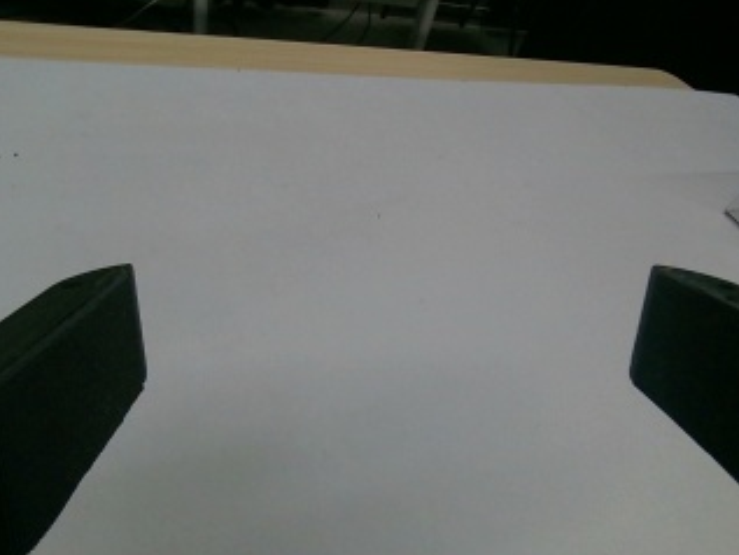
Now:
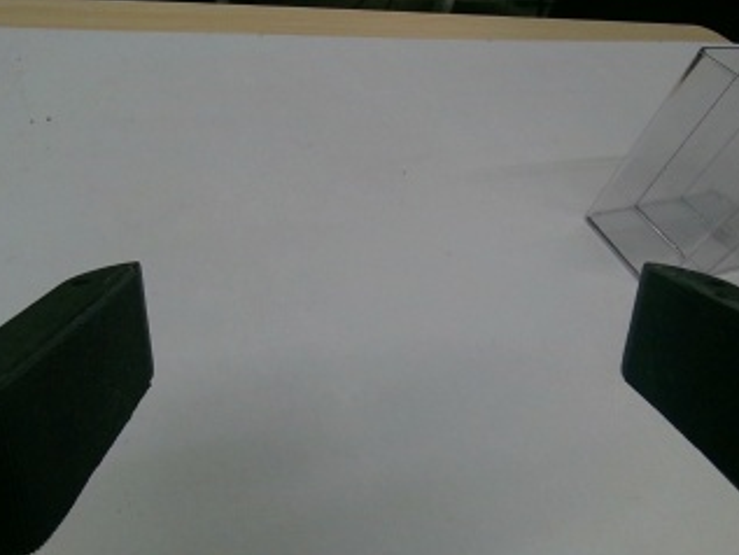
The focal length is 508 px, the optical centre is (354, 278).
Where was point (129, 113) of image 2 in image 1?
[101, 149]
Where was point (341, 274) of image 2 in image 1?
[313, 320]
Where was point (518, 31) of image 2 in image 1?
[490, 71]
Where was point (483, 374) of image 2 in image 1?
[453, 425]
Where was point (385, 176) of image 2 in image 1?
[359, 218]
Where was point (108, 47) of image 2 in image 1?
[81, 80]
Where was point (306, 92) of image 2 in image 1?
[282, 130]
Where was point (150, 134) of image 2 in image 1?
[122, 171]
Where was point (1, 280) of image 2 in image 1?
out of view
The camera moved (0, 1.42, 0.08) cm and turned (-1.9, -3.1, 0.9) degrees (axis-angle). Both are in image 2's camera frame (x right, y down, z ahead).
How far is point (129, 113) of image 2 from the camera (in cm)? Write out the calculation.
Match in image 1: (101, 149)
Lens distortion: small
Without the rotation = (101, 149) rotated by (1.9, 3.1, -0.9) degrees = (130, 138)
Parallax in y = 138 - 113 = 25 px
Pixels from centre = 138 - 278 = -140 px
Depth = (focal length * move down - pixels from centre * move ahead) / parallax = (508 * 1.42 - (-140) * 0.08) / 25 = (721.36 - (-11.2)) / 25 = 732.56 / 25 = 29.3 cm
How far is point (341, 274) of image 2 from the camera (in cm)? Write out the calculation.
Match in image 1: (313, 320)
Lens distortion: small
Without the rotation = (313, 320) rotated by (1.9, 3.1, -0.9) degrees = (341, 303)
Parallax in y = 303 - 274 = 29 px
Pixels from centre = 303 - 278 = 25 px
Depth = (focal length * move down - pixels from centre * move ahead) / parallax = (508 * 1.42 - 25 * 0.08) / 29 = (721.36 - 2) / 29 = 719.36 / 29 = 24.8 cm
